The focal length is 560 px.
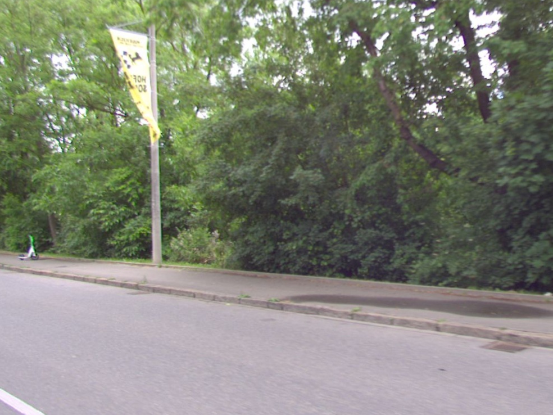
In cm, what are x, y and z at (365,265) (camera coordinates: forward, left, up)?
(1289, -207, -131)

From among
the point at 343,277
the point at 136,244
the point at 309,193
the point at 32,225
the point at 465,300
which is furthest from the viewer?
the point at 32,225

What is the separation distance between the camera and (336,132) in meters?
14.6

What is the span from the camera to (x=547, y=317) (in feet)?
30.0

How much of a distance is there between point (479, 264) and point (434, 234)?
1.80m

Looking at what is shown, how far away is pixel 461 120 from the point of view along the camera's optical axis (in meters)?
11.5

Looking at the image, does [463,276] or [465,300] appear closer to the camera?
[465,300]

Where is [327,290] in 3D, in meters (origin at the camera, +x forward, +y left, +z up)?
(11.51, -1.06, -1.66)

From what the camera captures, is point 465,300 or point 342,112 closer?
point 465,300

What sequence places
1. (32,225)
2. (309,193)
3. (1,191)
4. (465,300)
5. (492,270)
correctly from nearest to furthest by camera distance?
(465,300) → (492,270) → (309,193) → (32,225) → (1,191)

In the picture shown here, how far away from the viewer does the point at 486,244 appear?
11770 millimetres

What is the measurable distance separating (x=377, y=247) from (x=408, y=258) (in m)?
0.82

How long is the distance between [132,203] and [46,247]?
39.9 feet

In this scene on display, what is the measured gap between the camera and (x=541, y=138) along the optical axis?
30.1 feet

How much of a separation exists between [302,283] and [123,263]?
35.0 feet

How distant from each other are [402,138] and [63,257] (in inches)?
720

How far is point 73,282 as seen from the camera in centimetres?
1747

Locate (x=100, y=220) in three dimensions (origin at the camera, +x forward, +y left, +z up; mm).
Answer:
(24657, 7123, -536)

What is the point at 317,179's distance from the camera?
12142mm

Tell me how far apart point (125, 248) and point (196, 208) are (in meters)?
4.59

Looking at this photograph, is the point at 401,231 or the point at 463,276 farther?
the point at 401,231

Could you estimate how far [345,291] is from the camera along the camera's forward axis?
36.8 ft

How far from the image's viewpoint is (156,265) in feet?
64.9
